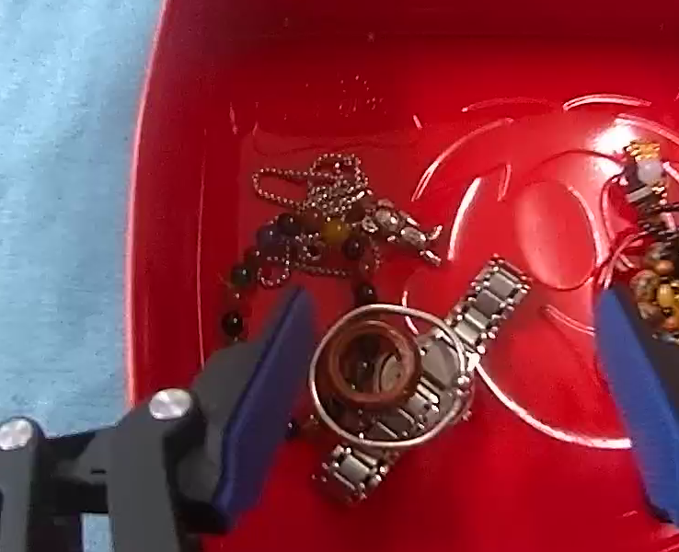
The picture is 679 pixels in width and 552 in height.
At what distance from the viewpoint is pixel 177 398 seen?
0.085 m

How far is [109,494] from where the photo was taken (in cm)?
6.8

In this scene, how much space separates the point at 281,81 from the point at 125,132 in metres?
0.068

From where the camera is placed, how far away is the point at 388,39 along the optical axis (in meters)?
0.223

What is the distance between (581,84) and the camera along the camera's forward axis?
0.222 meters

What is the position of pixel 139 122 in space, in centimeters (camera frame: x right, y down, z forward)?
(-5.2, -3.6, 13.3)

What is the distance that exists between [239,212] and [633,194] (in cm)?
14.9

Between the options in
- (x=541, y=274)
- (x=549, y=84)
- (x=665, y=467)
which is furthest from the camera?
(x=549, y=84)

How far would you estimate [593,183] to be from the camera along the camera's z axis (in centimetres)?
20.6

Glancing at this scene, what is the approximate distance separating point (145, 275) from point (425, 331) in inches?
3.62

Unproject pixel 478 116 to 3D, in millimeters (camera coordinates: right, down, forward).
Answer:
(56, -64, 216)

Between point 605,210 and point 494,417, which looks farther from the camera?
point 605,210

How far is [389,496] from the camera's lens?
16.9 centimetres

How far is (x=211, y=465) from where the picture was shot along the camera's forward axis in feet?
0.248

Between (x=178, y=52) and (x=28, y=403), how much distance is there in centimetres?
13.0

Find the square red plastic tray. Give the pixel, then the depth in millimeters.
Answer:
(159, 143), 147 millimeters

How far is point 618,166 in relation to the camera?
20.9 cm

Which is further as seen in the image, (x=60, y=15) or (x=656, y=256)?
(x=60, y=15)
